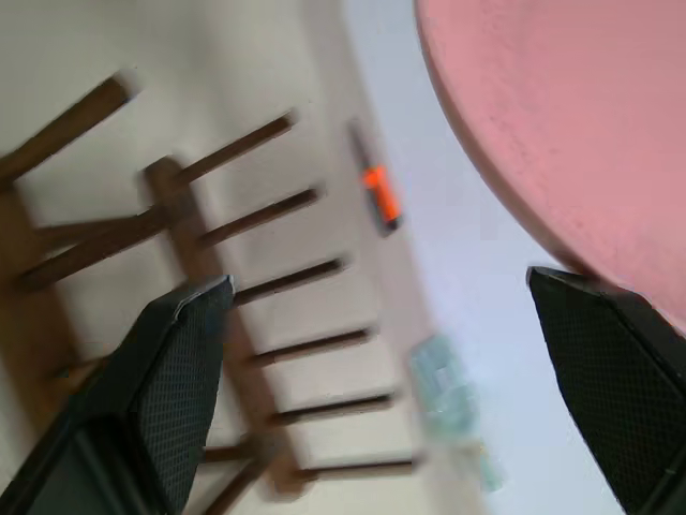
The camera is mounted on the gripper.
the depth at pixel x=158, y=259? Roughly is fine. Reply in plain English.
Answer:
It's about 22 cm away.
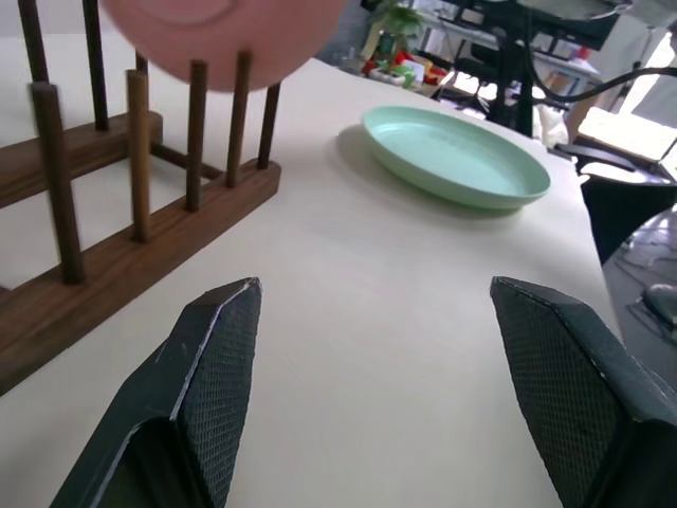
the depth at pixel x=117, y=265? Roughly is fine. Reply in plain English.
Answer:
It's about 19 cm away.
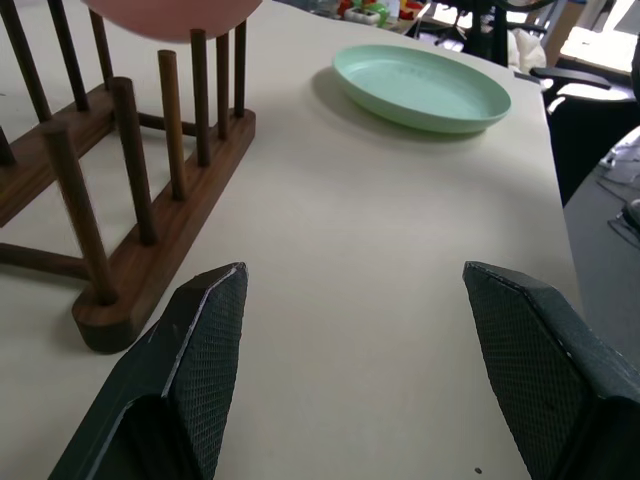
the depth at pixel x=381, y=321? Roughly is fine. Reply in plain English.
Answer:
It's about 20 cm away.
